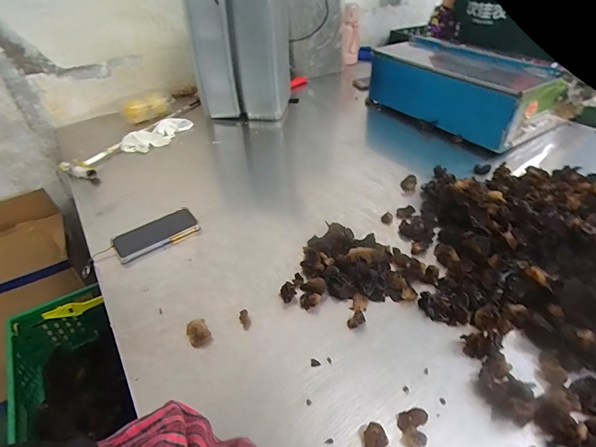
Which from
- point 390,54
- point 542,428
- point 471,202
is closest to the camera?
point 542,428

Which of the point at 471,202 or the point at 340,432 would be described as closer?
the point at 340,432

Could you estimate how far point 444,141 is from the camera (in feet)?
3.379

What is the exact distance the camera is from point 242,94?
111.9 cm

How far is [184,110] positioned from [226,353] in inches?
37.50

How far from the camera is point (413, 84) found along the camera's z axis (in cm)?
108.2

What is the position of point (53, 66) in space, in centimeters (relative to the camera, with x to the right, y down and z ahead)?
(-76.4, -49.2, 109.9)

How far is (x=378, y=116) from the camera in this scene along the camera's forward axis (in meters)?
1.192

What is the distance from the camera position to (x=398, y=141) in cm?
113.6

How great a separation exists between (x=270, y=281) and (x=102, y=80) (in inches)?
38.05

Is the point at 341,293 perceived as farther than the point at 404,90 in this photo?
No

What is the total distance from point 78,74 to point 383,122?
998 millimetres

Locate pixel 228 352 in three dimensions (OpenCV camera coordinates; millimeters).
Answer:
(-104, 194, 528)

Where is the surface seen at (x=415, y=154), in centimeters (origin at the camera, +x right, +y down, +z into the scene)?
(36.6, -21.6, 109.5)

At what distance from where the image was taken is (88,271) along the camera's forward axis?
2.252 feet

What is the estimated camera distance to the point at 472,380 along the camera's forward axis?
47.9 centimetres

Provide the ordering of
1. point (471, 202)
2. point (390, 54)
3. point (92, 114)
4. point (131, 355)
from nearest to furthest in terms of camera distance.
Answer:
point (131, 355) → point (471, 202) → point (390, 54) → point (92, 114)

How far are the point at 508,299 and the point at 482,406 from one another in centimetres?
17.6

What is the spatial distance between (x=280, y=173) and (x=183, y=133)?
0.341m

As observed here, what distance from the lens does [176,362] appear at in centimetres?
52.1

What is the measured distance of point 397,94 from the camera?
112.7 cm

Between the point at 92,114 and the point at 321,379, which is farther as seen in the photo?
the point at 92,114

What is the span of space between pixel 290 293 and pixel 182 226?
11.51 inches
